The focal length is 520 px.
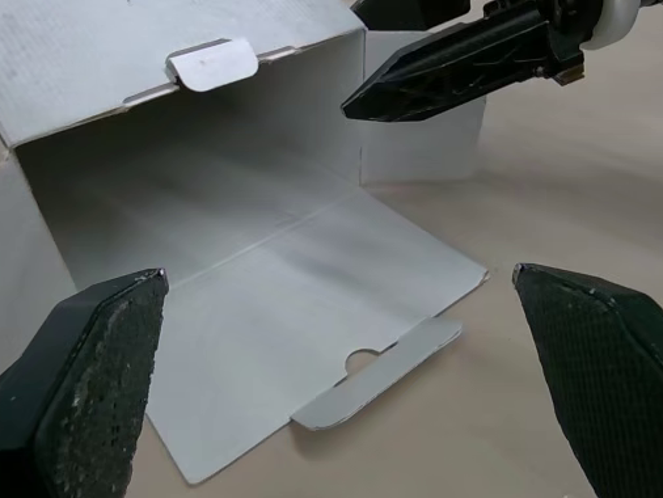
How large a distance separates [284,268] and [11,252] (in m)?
0.106

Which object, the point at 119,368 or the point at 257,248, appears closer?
the point at 119,368

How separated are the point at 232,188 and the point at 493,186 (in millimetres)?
138

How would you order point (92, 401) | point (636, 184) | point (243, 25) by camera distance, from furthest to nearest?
point (636, 184)
point (243, 25)
point (92, 401)

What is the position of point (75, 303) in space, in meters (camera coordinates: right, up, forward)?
(-0.038, -0.008, 0.074)

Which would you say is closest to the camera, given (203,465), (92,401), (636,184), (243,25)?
(92,401)

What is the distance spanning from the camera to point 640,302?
7.4 centimetres

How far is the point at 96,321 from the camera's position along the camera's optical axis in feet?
0.229

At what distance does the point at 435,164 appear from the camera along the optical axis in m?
0.272

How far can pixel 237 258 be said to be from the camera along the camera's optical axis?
23.1 cm

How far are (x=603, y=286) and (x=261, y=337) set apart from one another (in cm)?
13.7

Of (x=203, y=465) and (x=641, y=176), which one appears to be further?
(x=641, y=176)

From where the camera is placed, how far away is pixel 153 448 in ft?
0.523

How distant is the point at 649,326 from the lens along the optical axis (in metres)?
0.069

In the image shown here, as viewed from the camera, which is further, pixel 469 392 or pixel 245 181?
pixel 245 181

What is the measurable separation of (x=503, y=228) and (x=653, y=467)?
188 mm

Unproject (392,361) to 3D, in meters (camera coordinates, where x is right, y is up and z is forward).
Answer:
(0.022, -0.040, 0.185)

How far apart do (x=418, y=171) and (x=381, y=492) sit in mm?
171

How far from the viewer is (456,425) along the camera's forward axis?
0.165 meters

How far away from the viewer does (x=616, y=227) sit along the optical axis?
24.5 centimetres

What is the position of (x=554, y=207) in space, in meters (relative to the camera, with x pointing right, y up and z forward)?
(0.111, 0.021, 0.257)

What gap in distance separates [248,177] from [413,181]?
0.294 feet

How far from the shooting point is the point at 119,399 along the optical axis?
0.073 meters
